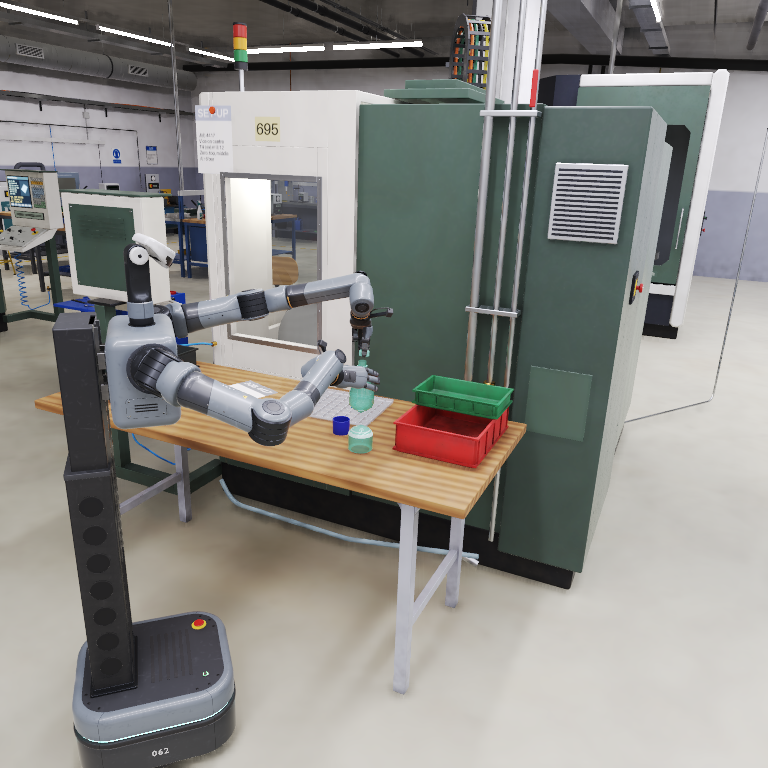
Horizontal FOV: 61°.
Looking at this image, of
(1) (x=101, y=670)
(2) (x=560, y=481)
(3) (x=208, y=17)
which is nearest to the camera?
(1) (x=101, y=670)

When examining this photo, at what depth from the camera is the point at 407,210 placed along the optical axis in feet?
8.78

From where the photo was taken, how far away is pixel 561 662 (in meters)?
2.45

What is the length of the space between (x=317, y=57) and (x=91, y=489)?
546.14 inches

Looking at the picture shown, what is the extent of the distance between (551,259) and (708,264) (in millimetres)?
10596

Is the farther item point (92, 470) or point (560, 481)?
point (560, 481)

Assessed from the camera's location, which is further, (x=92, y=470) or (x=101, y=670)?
(x=101, y=670)

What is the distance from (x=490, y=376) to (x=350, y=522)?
44.66 inches

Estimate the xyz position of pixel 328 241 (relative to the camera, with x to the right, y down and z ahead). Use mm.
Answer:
(-242, -622, 2849)

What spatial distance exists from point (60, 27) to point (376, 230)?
10.77 m

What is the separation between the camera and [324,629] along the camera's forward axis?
257.5cm

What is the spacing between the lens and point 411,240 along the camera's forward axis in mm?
2705

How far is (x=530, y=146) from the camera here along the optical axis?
2.33 meters

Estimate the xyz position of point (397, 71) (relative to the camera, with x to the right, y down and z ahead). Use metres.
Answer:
(0.269, -6.218, 12.992)

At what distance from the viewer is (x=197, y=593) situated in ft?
9.06

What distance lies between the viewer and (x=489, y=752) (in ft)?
6.76

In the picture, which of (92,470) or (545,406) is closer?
(92,470)

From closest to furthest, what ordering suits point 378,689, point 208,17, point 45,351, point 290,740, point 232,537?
point 290,740, point 378,689, point 232,537, point 45,351, point 208,17

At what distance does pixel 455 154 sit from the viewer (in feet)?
8.30

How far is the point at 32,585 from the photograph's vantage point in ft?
9.10

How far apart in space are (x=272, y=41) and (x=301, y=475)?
13.85m

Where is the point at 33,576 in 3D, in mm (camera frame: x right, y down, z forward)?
(-1521, 835, 2833)

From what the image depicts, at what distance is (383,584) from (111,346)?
173.2cm
